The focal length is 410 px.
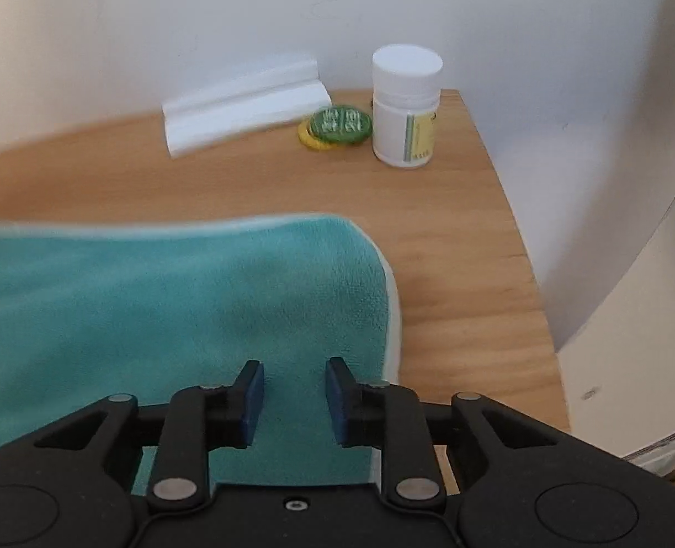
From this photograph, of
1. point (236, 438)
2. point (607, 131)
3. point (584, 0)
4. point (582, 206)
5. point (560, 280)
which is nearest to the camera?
point (236, 438)

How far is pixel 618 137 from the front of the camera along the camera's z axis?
1.098 ft

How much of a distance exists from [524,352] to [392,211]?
0.116 metres

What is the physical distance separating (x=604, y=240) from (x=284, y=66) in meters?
0.443

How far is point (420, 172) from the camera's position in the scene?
0.269 metres

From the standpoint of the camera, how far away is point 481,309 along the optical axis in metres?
0.208

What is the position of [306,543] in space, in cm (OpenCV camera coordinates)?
(-0.3, 3.6, 4.5)

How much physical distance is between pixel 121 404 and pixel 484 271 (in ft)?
0.646

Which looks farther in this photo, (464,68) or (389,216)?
(464,68)

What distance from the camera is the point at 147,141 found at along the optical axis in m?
0.302

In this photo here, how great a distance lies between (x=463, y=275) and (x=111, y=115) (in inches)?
13.36

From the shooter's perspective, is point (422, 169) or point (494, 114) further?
point (494, 114)

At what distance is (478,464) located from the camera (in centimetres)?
6.9

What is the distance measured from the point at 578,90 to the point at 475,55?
4.41 inches

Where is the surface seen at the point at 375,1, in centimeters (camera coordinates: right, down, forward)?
(3.5, -20.6, 25.9)

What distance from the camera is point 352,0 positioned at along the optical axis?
0.258 metres

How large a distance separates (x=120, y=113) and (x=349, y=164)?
0.758 ft

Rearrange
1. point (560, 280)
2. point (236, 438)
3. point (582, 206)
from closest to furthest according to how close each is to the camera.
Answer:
point (236, 438) → point (582, 206) → point (560, 280)

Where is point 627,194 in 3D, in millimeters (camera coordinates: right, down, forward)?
(351, -92, 389)

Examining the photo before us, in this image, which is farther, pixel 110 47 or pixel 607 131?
pixel 607 131

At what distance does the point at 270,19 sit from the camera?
0.876 ft

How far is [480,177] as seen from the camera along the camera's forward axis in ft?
0.870

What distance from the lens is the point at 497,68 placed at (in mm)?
300
